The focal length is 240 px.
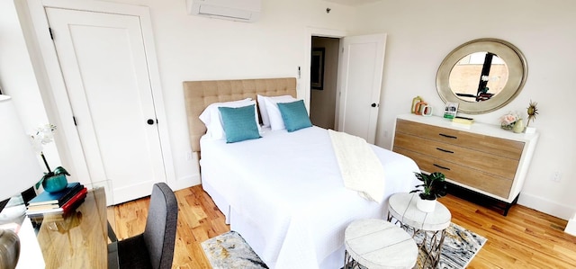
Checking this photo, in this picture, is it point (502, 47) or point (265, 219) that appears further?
point (502, 47)

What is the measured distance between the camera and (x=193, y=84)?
2.68m

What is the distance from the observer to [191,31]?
264 cm

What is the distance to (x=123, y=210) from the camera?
99.5 inches

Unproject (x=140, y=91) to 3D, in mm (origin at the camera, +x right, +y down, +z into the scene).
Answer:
(-1535, -451, 2480)

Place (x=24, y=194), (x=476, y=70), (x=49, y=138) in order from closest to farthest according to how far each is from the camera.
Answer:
(x=49, y=138), (x=24, y=194), (x=476, y=70)

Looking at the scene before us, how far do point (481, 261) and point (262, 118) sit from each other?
2.58 m

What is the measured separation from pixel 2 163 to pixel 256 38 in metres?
2.75

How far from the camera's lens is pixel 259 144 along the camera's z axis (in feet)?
8.04

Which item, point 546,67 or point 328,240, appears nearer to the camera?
point 328,240

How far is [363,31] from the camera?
3971 mm

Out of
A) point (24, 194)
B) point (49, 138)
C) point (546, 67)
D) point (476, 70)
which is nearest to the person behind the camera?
point (49, 138)

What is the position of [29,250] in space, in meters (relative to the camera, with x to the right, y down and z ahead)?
(-1.10, 0.49, 1.01)

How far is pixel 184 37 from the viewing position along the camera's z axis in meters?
2.61

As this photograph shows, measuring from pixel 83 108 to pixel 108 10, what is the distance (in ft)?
3.09

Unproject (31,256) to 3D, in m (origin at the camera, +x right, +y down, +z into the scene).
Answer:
(-1.05, 0.50, 0.98)

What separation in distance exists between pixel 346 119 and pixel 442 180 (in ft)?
8.89

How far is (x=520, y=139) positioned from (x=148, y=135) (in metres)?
3.80

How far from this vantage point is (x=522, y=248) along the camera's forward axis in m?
2.02

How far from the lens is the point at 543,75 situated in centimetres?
241

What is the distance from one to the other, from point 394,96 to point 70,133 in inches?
159

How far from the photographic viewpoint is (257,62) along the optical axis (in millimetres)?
3209

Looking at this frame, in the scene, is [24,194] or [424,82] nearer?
[24,194]
